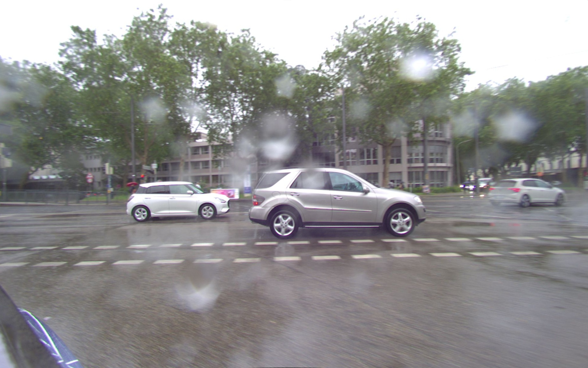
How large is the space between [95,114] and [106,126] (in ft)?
6.16

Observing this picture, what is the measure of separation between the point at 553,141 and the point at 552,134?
6.23 meters

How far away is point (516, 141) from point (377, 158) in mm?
30263

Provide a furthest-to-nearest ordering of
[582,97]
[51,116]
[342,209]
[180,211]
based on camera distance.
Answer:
[51,116] > [582,97] > [180,211] > [342,209]

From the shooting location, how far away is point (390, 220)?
24.9ft

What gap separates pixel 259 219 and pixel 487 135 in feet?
212

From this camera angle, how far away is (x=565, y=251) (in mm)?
5682

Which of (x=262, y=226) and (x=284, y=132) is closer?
(x=262, y=226)

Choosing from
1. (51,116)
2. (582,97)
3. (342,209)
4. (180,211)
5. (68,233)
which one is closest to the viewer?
(342,209)

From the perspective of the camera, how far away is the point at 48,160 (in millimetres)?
54370

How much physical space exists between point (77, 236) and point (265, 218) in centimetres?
580

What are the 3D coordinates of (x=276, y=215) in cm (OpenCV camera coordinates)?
(-32, 77, 751)

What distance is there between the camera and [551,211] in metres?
15.4

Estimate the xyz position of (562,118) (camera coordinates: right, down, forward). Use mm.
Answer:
(40860, -9391, 45805)

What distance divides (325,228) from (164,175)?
225 feet

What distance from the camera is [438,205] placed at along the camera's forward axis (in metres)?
17.2

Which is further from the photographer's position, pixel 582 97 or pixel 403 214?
pixel 582 97

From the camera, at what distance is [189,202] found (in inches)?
459

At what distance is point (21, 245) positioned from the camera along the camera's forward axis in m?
7.71

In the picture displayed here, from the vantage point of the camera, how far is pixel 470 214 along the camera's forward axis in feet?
41.9

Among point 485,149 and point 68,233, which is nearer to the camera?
point 68,233

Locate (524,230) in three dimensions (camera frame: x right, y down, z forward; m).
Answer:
(11.48, 2.26, 14.95)

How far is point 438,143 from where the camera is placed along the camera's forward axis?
48685 millimetres
